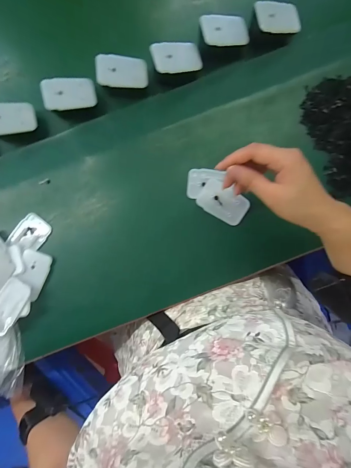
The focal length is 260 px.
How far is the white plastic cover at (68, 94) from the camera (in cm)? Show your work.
Opposite edges: (41, 95), (95, 91)
Actual span ~ 7.7 cm
Apparent span = sqrt((95 - 41)**2 + (95 - 91)**2) = 54 px
Depth = focal length * actual span / apparent span = 260 * 7.7 / 54 = 37.1 cm
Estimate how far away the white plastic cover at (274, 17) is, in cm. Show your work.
Opposite edges: (256, 17), (299, 17)
Actual span ~ 6.1 cm
Apparent span = 299 - 256 = 43 px
Depth = focal length * actual span / apparent span = 260 * 6.1 / 43 = 36.9 cm
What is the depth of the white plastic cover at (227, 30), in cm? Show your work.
Opposite edges: (201, 30), (247, 30)
Actual span ~ 6.6 cm
Apparent span = 247 - 201 = 46 px
Depth = focal length * actual span / apparent span = 260 * 6.6 / 46 = 37.3 cm
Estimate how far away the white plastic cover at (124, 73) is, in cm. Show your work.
Opposite edges: (95, 70), (147, 72)
Actual span ~ 7.3 cm
Apparent span = sqrt((147 - 95)**2 + (72 - 70)**2) = 52 px
Depth = focal length * actual span / apparent span = 260 * 7.3 / 52 = 36.5 cm
